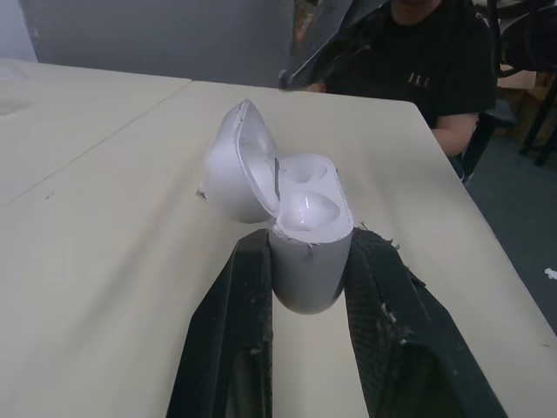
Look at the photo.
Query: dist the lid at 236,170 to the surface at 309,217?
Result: 0.8 in
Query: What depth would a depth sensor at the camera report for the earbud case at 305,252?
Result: 3.0 in
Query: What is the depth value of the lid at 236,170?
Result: 3.2 in
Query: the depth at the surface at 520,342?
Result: 7.7 in
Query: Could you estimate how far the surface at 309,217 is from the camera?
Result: 3.2 in
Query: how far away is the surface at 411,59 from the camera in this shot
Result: 33.5 in
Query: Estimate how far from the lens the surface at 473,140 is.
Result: 34.9 in
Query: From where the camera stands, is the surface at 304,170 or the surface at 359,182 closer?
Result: the surface at 304,170
